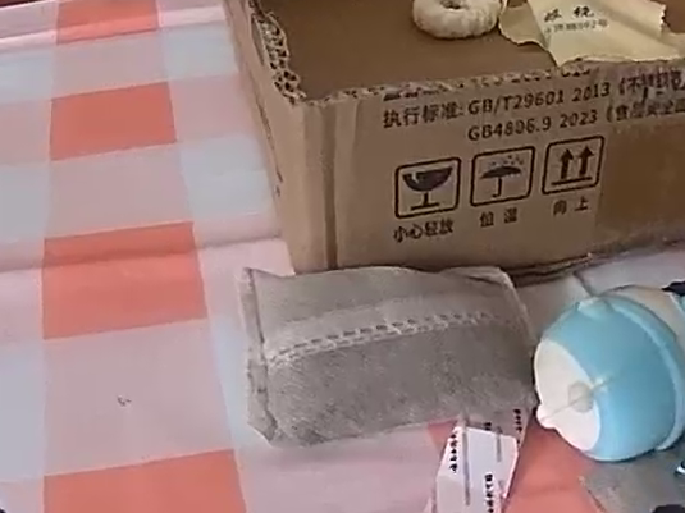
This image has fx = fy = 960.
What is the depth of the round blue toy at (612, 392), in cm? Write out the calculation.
Actual size ~ 4.8 cm
Edges: (591, 459), (647, 287)
Size in pixels = sqrt((647 - 591)**2 + (459 - 287)**2) = 181 px
Distance = focal length * actual size / size in pixels = 960 * 4.8 / 181 = 25.5 cm
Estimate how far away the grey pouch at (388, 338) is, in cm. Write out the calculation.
Actual size ~ 5.0 cm
Edges: (386, 266), (391, 431)
Size in pixels = sqrt((391 - 386)**2 + (431 - 266)**2) = 165 px
Distance = focal length * actual size / size in pixels = 960 * 5.0 / 165 = 29.1 cm
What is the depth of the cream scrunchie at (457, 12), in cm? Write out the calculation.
Actual size ~ 4.2 cm
Edges: (411, 10), (501, 10)
Size in pixels = 501 - 411 = 90 px
Distance = focal length * actual size / size in pixels = 960 * 4.2 / 90 = 44.8 cm
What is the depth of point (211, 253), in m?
0.335
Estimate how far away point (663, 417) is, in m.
0.236
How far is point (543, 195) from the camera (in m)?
0.296
